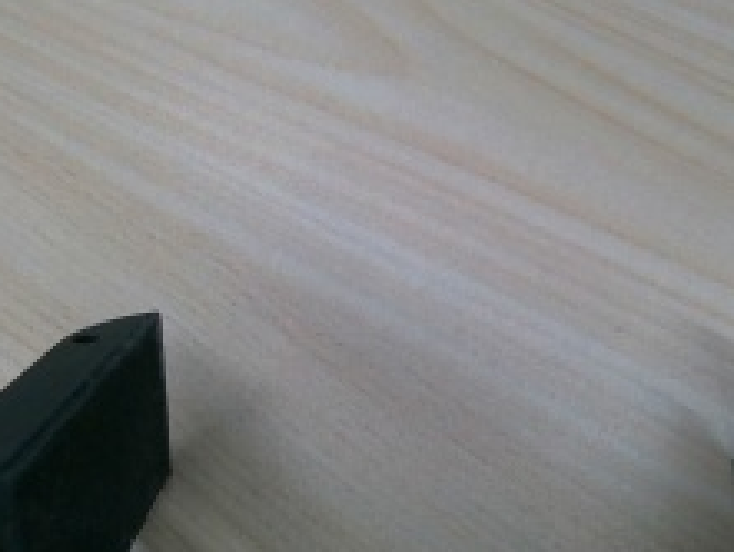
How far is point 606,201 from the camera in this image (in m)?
0.126

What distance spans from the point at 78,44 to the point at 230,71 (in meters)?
0.032

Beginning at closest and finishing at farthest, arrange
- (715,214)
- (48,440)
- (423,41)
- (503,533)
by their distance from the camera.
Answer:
(48,440), (503,533), (715,214), (423,41)

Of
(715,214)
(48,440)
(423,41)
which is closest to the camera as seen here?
(48,440)

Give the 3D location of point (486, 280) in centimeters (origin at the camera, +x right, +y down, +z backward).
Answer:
(2.0, 0.1, -11.8)

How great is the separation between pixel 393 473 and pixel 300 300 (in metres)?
0.032

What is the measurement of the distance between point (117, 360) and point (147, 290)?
44 mm

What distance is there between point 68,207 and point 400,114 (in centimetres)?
6.2

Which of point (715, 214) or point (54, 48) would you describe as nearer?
point (715, 214)

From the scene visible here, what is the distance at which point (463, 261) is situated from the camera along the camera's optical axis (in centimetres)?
12.0

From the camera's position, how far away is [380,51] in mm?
144

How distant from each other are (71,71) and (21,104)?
12 millimetres

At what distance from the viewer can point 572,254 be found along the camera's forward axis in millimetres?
120

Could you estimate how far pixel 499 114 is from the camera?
0.136 m

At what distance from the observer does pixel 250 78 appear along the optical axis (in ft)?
0.464

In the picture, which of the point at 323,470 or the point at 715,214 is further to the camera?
the point at 715,214

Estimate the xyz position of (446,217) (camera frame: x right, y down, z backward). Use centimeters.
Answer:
(1.4, -1.0, -12.4)

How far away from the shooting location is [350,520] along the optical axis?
0.327 ft

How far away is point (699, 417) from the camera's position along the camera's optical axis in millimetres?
106

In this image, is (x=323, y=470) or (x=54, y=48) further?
(x=54, y=48)

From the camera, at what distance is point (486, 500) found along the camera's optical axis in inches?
3.96

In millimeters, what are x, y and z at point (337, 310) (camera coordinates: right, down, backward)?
(-5, 6, -116)
